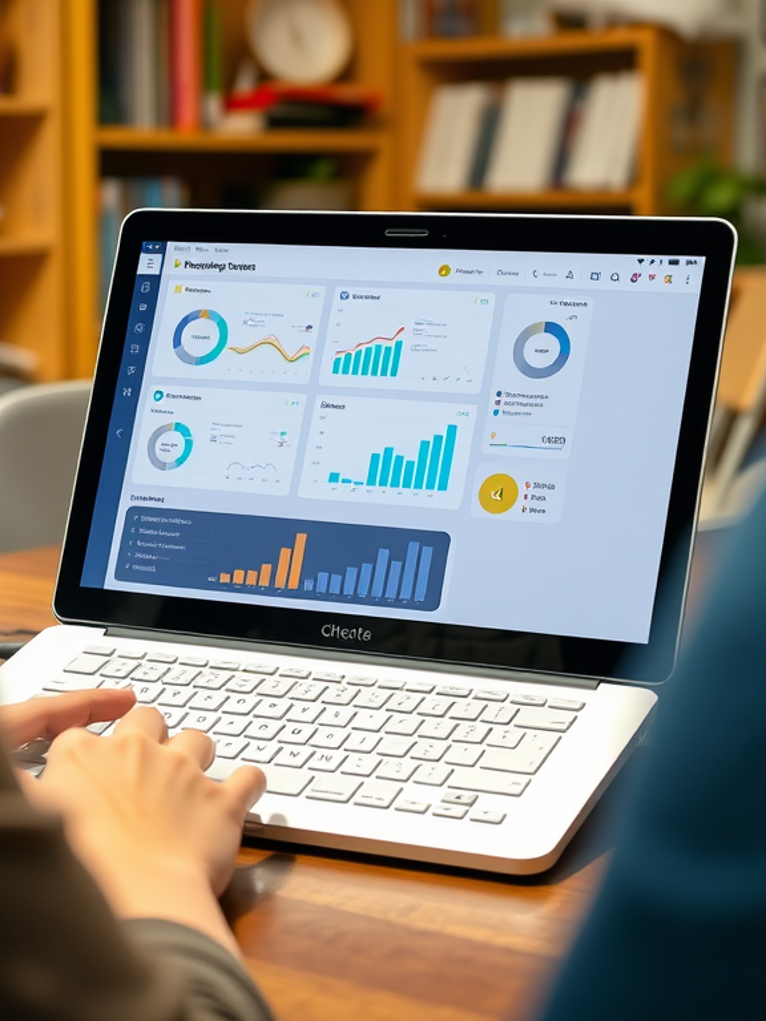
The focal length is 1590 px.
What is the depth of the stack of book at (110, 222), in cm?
398.4
